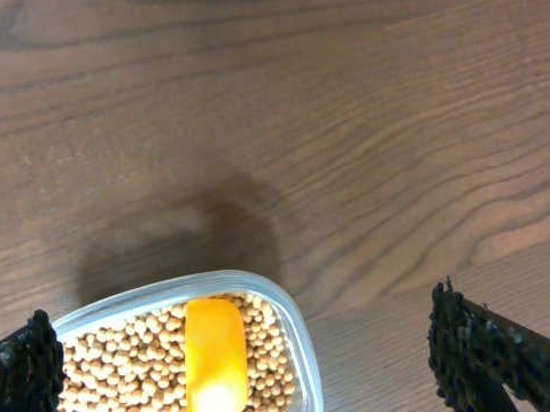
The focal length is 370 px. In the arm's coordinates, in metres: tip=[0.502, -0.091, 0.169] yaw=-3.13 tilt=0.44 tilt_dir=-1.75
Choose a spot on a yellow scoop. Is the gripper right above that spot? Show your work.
Yellow scoop: at (217, 381)
Going straight down, the gripper lands at: (214, 267)
Gap right in the image ≈ 0.001 m
Gap up in the image ≈ -0.051 m
Image right, in the arm's axes = (cos(yaw), sin(yaw)) = (cos(-3.13), sin(-3.13)) = (-1.000, -0.012)
Image up, in the arm's axes = (-sin(yaw), cos(yaw)) = (0.012, -1.000)
Move = gap right × image right + gap up × image up = 0.001 × (-1.000, -0.012) + (-0.051) × (0.012, -1.000) = (-0.002, 0.051) m
Goal = tip + move = (0.502, -0.091) + (-0.002, 0.051) = (0.500, -0.040) m
Length of the move = √((-0.002)² + 0.051²) = 0.051 m
Lined up (within 0.02 m)? 0.051 ≥ 0.02, so no
